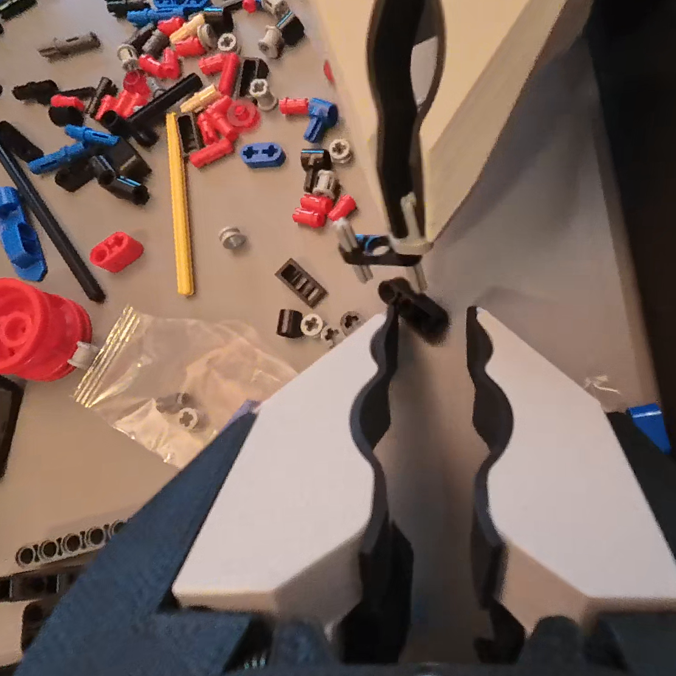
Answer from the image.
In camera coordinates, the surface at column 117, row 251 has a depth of 7 inches.
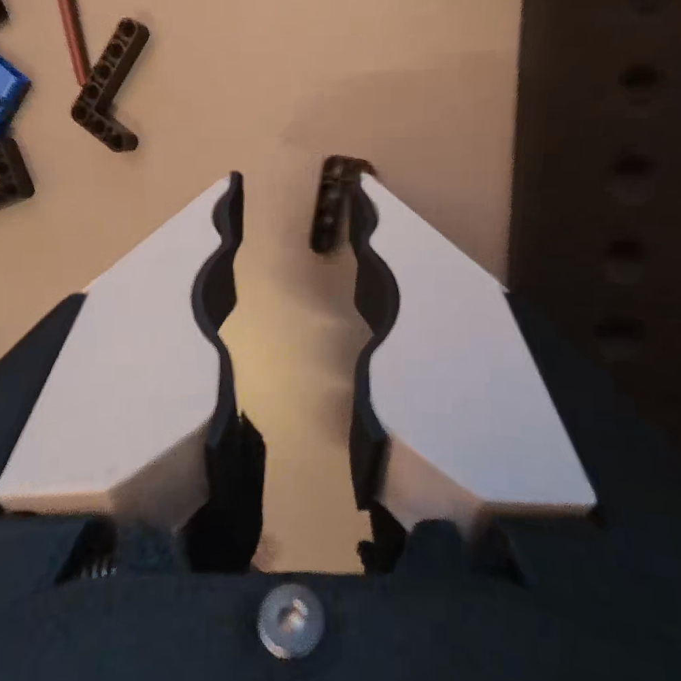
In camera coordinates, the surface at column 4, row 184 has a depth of 7 inches.
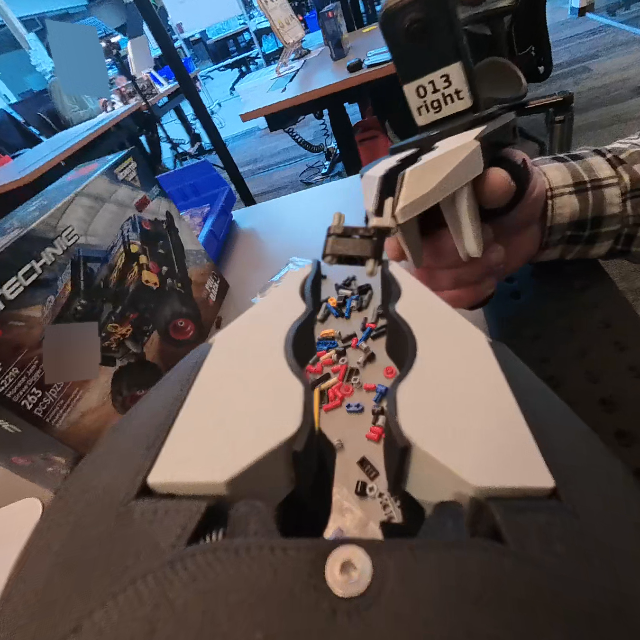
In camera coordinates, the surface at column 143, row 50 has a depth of 115 inches.
